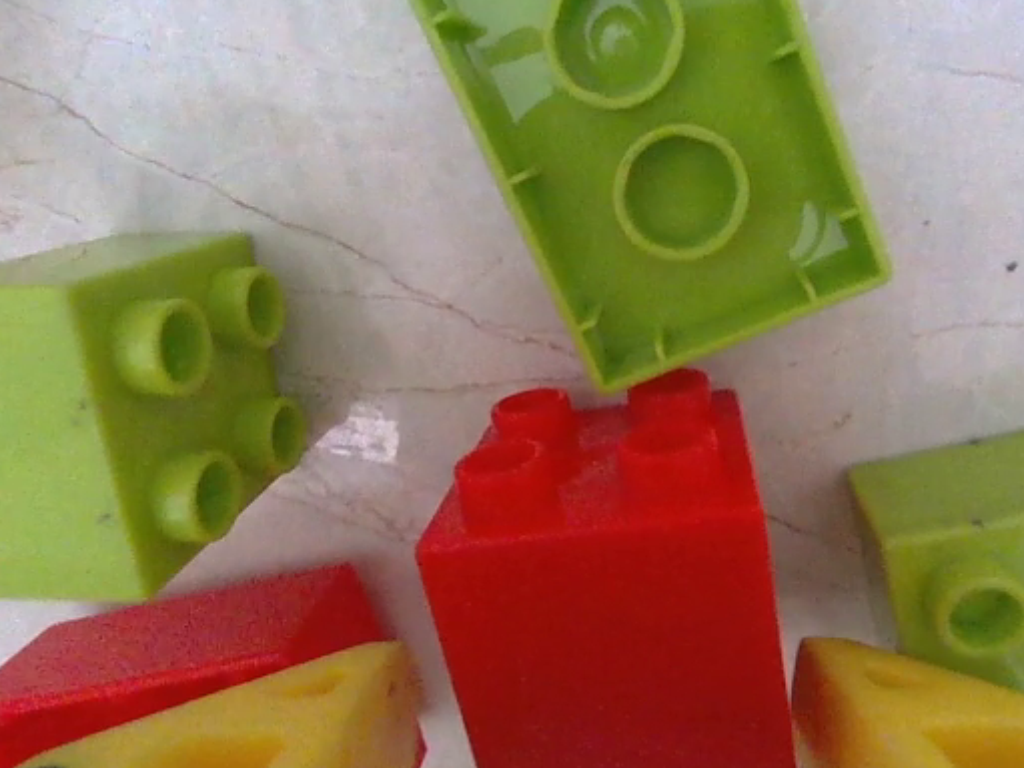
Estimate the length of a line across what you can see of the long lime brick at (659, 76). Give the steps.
Actual size: about 3.1 cm
Endpoints: (484, 149), (803, 18)
Size in pixels = sqrt((803 - 484)^2 + (149 - 18)^2) = 345 px
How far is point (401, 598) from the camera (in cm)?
11.0
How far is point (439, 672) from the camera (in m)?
0.114
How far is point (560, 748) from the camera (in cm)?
7.9
